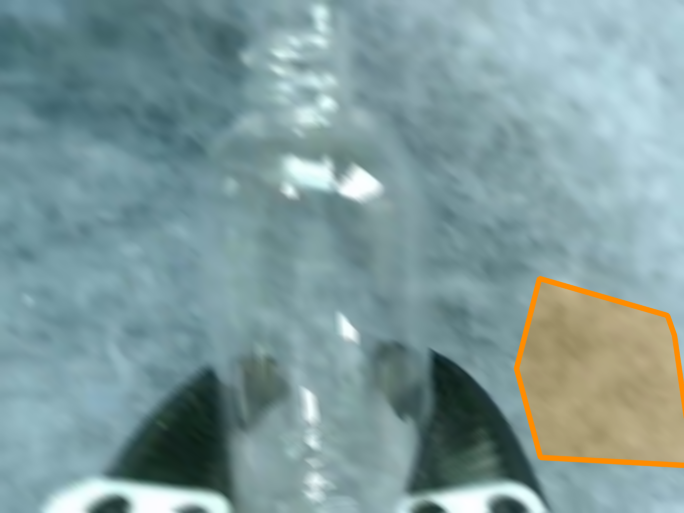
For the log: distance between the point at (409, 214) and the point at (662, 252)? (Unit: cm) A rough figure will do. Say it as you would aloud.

Six centimetres

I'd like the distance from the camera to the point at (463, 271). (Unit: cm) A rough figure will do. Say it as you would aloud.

Ten centimetres

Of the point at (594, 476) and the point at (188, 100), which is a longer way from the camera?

The point at (594, 476)

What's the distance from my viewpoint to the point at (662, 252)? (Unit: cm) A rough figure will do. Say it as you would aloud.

Ten centimetres

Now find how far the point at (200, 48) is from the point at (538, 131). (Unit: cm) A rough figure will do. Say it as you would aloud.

Seven centimetres

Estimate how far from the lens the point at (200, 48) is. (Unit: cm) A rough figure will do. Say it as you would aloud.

Eight centimetres

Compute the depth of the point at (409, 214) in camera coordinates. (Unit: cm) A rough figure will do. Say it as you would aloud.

Nine centimetres

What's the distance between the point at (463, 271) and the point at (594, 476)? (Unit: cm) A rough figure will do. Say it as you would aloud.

Six centimetres

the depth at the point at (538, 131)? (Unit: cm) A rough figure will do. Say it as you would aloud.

Ten centimetres

